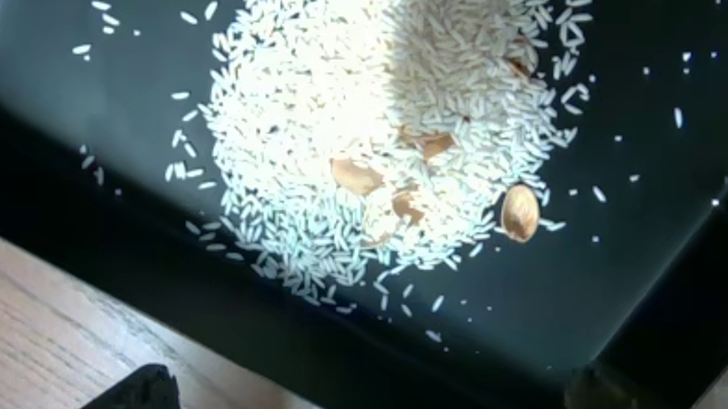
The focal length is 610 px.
[request] How far is point (591, 39) located from point (260, 23)? Answer in millimeters.
[reply] about 108mm
[request] Estimate, in the real 3D scene, the distance from point (301, 209) to point (520, 229). Answer in millimeters.
[reply] about 77mm
[request] What's the straight distance from point (350, 54) over to point (444, 15)? Answer in millimeters.
[reply] about 33mm
[request] Can you tell how far point (260, 23) is from the camera? Answer in millimeters.
[reply] about 195mm
